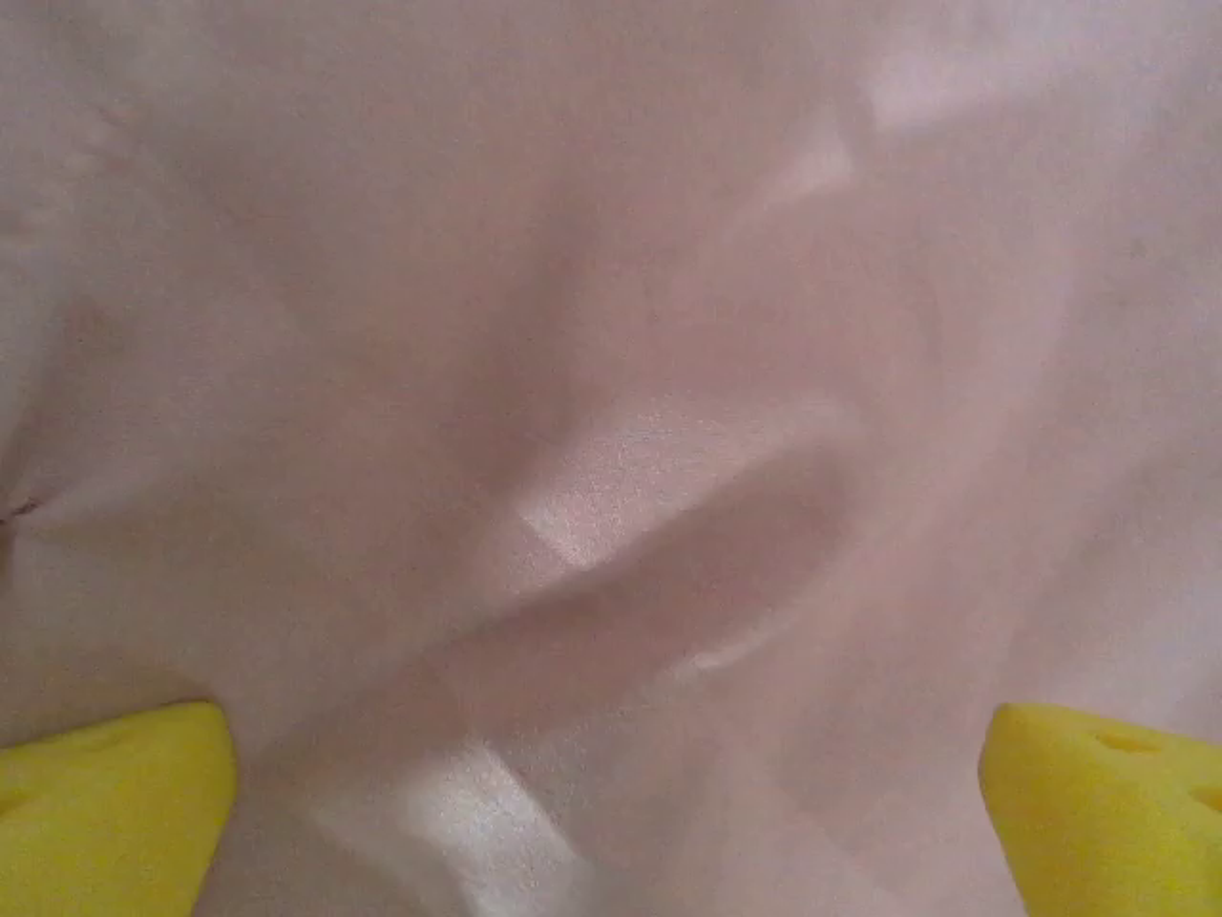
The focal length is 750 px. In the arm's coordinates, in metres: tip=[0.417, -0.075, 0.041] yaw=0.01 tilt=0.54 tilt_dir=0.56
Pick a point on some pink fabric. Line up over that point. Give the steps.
Pink fabric: at (608, 419)
Where the gripper would land: (537, 673)
Offset right in the image ≈ 0.011 m
Offset up in the image ≈ 0.037 m
Image right, in the arm's axes = (cos(yaw), sin(yaw)) = (cos(0.01), sin(0.01)) = (1.000, 0.010)
Image up, in the arm's axes = (-sin(yaw), cos(yaw)) = (-0.010, 1.000)
Move = offset right · image right + offset up · image up = 0.011 · (1.000, 0.010) + 0.037 · (-0.010, 1.000) = (0.011, 0.037) m
New position = tip + move = (0.417, -0.075) + (0.011, 0.037) = (0.428, -0.038) m
Distance to move = √(0.011² + 0.037²) = 0.039 m
Lined up before moving (within 0.02 m)? 0.039 ≥ 0.02, so no
